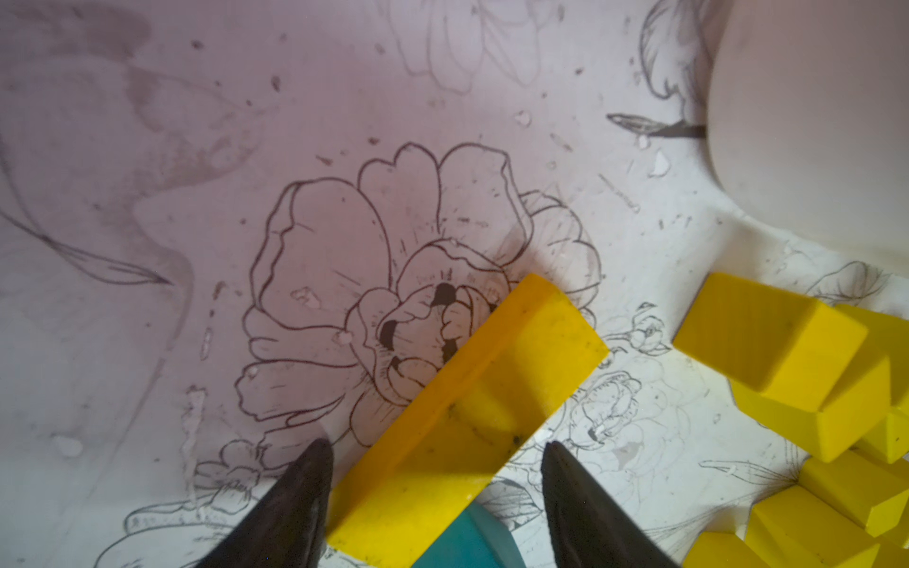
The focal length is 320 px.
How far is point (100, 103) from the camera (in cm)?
6.4
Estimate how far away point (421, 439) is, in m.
0.085
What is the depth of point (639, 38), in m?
0.085
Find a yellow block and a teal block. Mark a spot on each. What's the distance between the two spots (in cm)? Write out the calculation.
Yellow block: at (531, 353), depth ≈ 8.7 cm
Teal block: at (475, 543), depth ≈ 10.0 cm
Offset across the image ≈ 6.1 cm
Depth offset = 10.0 - 8.7 = 1.3 cm
Straight-line distance = √(offset across the image² + depth offset²) = √(6.1² + 1.3²) = 6.2 cm
